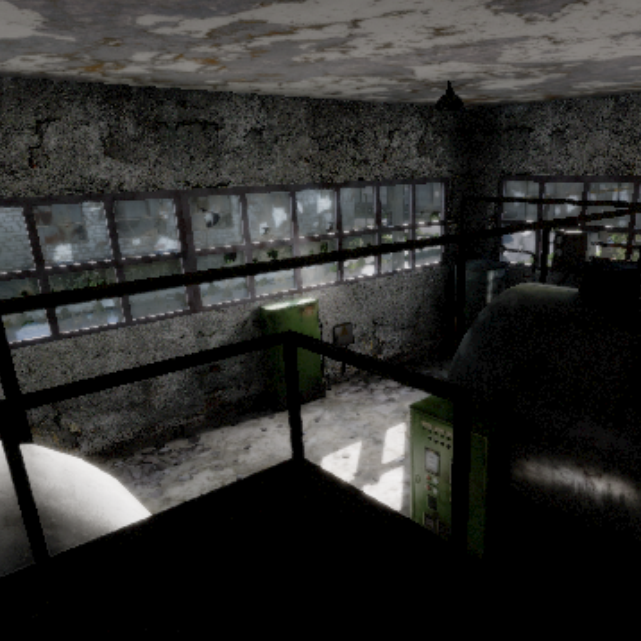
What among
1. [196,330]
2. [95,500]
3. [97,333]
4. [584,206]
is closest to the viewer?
[95,500]

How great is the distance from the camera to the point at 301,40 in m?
7.20

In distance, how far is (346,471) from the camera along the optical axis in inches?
422

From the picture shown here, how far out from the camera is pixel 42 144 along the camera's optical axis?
10.4 m

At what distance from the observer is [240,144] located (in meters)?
12.5

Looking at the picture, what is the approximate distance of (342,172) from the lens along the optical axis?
14.2m

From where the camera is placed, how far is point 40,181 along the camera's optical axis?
10490mm

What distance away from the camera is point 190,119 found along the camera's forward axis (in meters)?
11.8

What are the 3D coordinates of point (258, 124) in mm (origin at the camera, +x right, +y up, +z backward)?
(-1207, 4050, -12707)

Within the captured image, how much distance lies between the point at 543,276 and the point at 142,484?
8201mm

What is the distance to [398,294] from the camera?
633 inches

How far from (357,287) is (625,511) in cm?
1001

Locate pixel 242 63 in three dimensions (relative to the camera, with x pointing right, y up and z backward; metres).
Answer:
(-1.05, 3.65, -8.83)

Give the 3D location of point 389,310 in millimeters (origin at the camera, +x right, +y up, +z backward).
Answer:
(1994, 227, -15974)

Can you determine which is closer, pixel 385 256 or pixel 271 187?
pixel 271 187

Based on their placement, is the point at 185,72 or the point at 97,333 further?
the point at 97,333

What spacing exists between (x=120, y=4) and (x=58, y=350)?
23.0 feet

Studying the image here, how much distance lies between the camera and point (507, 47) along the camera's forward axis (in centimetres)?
763

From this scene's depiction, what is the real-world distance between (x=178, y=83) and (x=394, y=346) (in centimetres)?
868

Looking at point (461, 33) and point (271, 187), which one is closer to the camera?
point (461, 33)

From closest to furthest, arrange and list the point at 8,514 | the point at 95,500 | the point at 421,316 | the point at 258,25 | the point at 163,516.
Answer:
the point at 163,516 < the point at 8,514 < the point at 95,500 < the point at 258,25 < the point at 421,316

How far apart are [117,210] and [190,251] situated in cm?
6150

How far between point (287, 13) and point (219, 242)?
33.4 m
